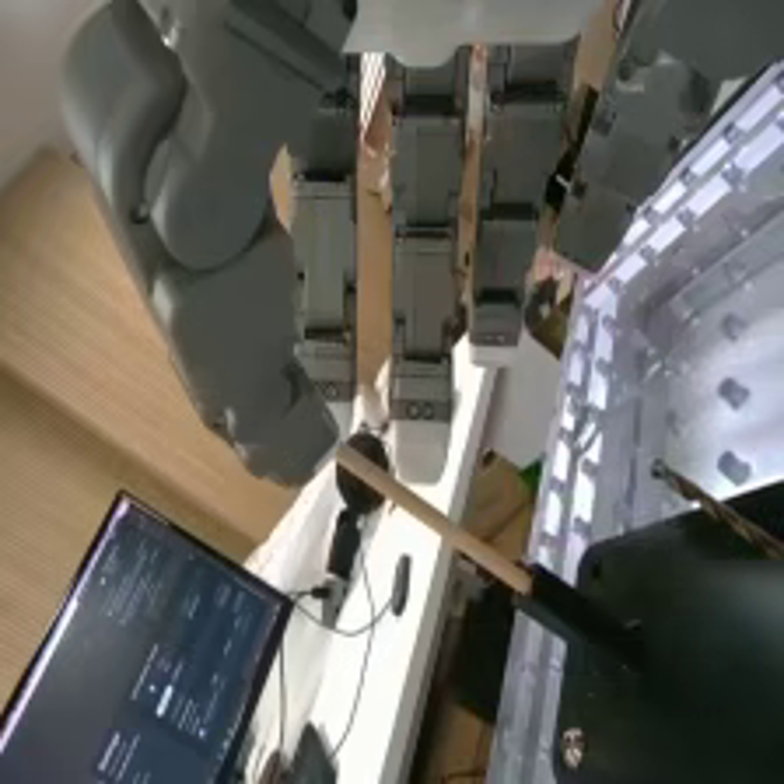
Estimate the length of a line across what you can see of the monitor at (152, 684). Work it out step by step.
Actual size ≈ 31.5 cm
Opposite edges: (50, 631), (243, 732)
Apparent size = √((243 - 50)² + (732 - 631)²) = 218 px
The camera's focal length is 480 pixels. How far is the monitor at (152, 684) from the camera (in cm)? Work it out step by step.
Distance from the camera = focal length · actual size / apparent size = 480 · 31.5 / 218 = 69.4 cm
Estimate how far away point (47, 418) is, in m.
2.315
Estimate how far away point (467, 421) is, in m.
0.630
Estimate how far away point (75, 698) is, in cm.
70.7
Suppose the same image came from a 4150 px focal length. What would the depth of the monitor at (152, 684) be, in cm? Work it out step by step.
Distance from the camera = focal length · actual size / apparent size = 4150 · 31.5 / 218 = 599.7 cm
